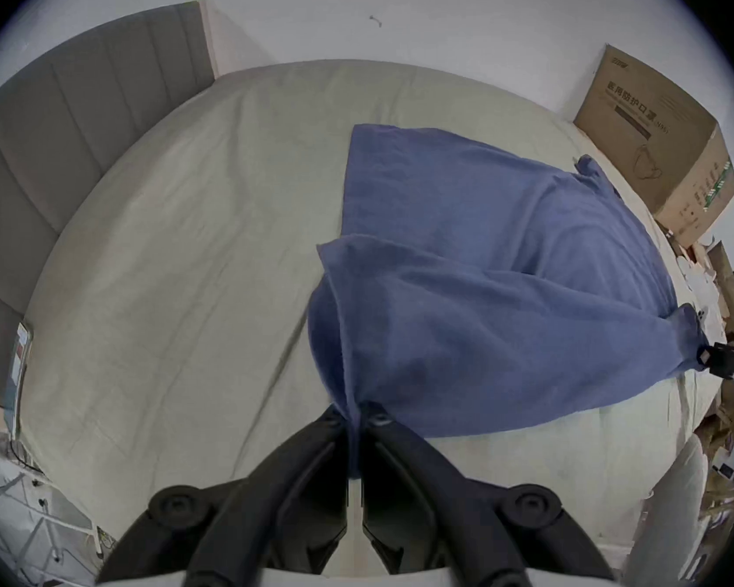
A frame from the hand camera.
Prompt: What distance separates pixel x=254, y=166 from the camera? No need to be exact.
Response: From the viewpoint of this photo, pixel x=254, y=166 is 25 centimetres away.

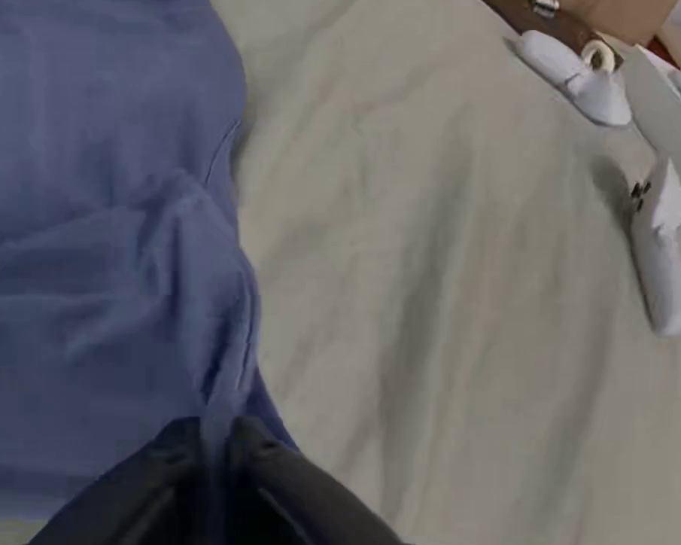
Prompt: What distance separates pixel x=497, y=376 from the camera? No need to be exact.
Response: From the viewpoint of this photo, pixel x=497, y=376 is 20 centimetres away.

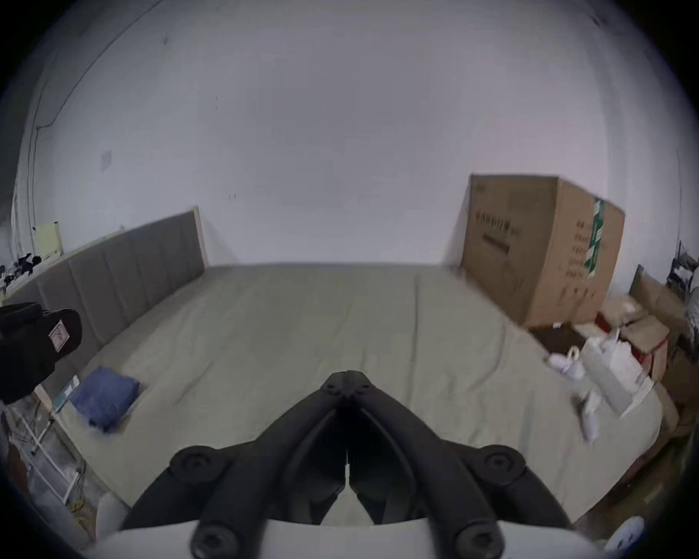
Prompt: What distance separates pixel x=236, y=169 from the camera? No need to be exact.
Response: From the viewpoint of this photo, pixel x=236, y=169 is 96 centimetres away.

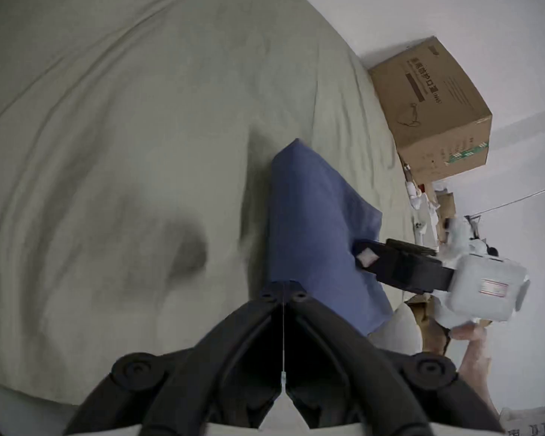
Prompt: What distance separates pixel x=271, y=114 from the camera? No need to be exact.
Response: From the viewpoint of this photo, pixel x=271, y=114 is 22 centimetres away.

